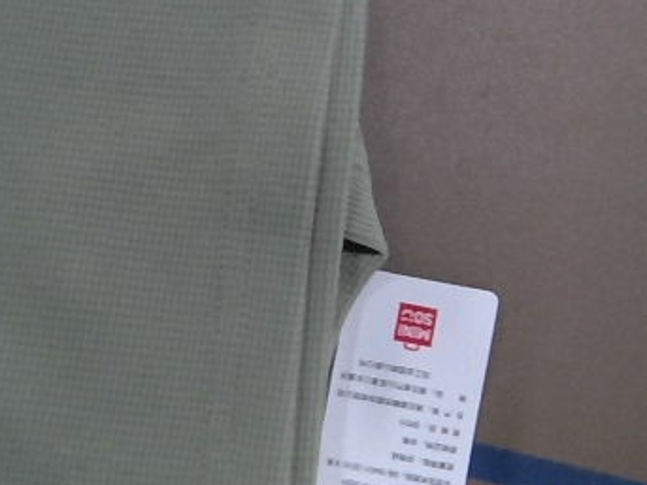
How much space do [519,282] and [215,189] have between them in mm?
86

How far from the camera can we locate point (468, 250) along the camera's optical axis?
24.4 centimetres

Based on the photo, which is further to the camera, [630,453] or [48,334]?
[630,453]

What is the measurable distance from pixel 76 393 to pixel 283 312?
5.8cm

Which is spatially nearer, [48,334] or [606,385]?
[48,334]

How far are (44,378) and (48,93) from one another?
0.249 ft

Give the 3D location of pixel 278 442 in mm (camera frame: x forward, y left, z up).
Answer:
(223, 12, -52)

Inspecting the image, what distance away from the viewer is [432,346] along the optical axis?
9.42 inches

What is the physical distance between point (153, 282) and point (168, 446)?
0.043 m

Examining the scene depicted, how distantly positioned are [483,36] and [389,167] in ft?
0.153

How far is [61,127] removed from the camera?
8.99 inches

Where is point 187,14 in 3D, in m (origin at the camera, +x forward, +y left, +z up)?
(0.239, 0.037, 0.062)

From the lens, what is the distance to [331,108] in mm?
239

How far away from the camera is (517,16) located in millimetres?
257

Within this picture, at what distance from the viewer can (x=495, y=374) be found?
241 mm

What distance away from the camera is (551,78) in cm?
25.6

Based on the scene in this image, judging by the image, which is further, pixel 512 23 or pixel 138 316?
pixel 512 23

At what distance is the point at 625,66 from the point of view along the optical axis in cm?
26.0

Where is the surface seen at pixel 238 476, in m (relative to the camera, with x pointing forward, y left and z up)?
(0.222, 0.022, -0.061)

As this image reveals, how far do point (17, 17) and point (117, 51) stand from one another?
0.093 feet

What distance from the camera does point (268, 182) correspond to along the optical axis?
0.765 ft
